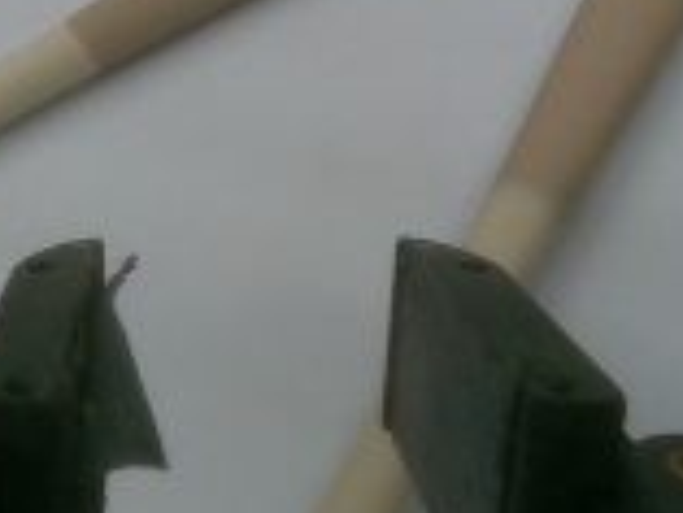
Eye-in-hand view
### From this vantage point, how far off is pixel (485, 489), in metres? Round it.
0.08 m.

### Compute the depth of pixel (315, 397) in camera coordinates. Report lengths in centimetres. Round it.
20 cm.

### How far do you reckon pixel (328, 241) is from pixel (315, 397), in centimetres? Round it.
4 cm.

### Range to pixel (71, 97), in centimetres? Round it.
24 cm.

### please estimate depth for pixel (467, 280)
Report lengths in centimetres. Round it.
9 cm.

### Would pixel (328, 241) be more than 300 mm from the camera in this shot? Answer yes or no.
No.

